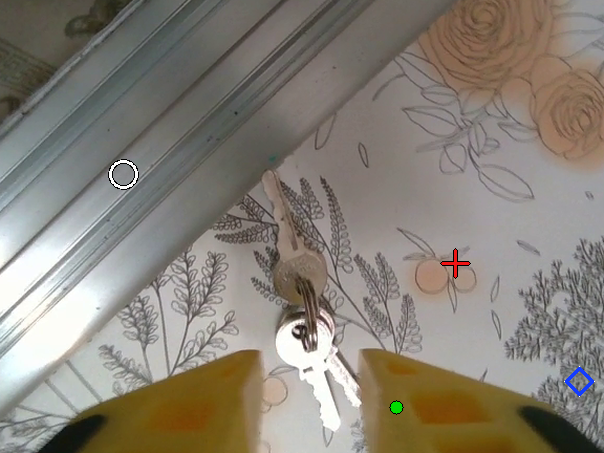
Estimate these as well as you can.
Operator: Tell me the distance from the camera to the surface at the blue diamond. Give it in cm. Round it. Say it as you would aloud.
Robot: fourteen centimetres
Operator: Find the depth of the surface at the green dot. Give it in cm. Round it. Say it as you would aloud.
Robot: seven centimetres
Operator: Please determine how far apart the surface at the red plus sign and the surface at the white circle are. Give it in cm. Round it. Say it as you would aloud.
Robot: eleven centimetres
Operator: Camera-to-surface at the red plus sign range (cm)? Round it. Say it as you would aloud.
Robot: thirteen centimetres
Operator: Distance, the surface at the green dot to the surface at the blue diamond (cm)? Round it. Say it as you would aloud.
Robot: eleven centimetres
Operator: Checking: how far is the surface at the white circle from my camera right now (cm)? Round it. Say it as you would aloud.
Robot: twelve centimetres
